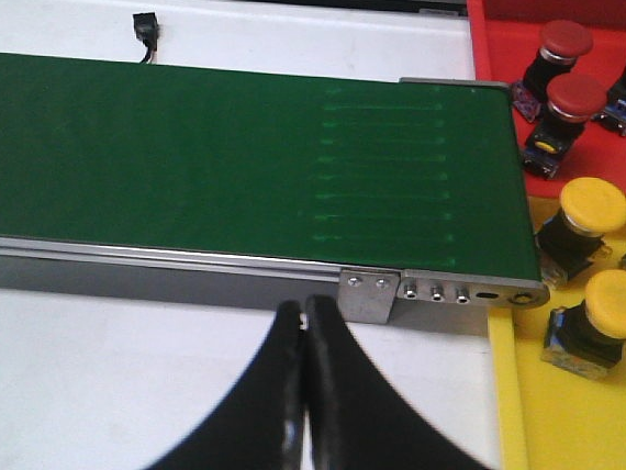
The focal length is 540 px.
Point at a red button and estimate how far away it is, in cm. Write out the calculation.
Pixel: (566, 38)
Edge pixels: (541, 38), (592, 38)
Apparent span = 592 - 541 = 51 px
Real span ≈ 3.6 cm
Distance = focal length × real span / apparent span = 540 × 3.6 / 51 = 38.1 cm
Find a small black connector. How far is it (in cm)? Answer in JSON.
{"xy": [146, 28], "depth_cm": 50.1}
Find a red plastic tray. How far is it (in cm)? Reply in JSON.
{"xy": [510, 8], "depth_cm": 51.7}
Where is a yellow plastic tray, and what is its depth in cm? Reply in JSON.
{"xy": [563, 421], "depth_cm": 31.5}
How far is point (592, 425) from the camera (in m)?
0.314
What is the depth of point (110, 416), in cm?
32.0
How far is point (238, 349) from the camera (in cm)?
34.3
